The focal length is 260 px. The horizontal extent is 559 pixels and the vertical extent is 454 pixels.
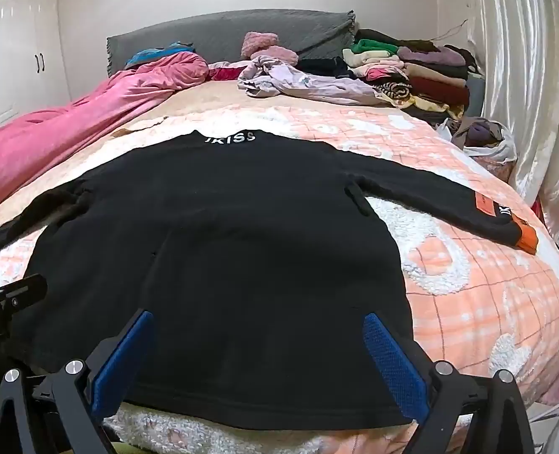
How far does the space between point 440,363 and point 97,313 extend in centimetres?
25.3

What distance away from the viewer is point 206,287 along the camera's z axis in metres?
0.209

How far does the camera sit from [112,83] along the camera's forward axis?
118.4cm

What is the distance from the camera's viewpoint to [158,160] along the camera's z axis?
1.304 feet

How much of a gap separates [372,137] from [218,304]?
0.505m

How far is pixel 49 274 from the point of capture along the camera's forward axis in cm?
20.3

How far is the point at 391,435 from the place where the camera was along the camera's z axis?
136mm

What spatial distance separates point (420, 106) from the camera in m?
1.439

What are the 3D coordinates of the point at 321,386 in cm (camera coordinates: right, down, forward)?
(3.2, 11.2, 15.5)

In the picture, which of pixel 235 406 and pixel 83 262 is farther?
pixel 83 262

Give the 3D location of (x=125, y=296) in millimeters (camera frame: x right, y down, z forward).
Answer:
(-140, 63, 198)

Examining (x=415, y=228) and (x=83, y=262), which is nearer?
(x=83, y=262)

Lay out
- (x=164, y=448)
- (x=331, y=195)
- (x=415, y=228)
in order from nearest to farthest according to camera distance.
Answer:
1. (x=164, y=448)
2. (x=415, y=228)
3. (x=331, y=195)

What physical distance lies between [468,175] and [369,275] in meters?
0.390

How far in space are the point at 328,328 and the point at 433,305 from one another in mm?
108

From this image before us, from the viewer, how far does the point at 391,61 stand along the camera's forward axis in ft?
4.636

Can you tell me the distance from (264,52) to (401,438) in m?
2.050

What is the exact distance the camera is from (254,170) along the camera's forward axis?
0.371 meters

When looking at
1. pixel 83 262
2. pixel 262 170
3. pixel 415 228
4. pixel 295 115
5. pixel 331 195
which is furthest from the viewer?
pixel 295 115

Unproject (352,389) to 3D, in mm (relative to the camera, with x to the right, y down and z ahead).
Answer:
(55, 115, 153)

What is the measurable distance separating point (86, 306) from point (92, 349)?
0.153ft

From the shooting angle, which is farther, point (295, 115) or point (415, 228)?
point (295, 115)

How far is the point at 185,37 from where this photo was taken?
5.384 ft
